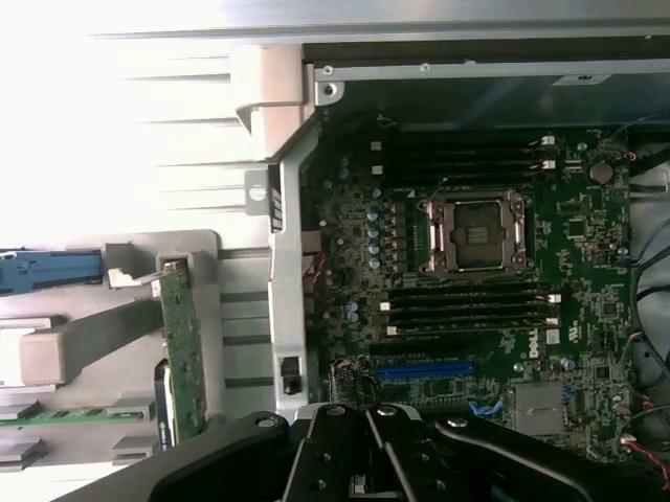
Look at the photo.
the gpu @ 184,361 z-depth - 32 cm
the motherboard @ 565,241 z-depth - 37 cm
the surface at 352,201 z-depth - 36 cm
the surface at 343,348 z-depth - 36 cm
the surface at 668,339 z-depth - 38 cm
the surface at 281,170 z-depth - 22 cm
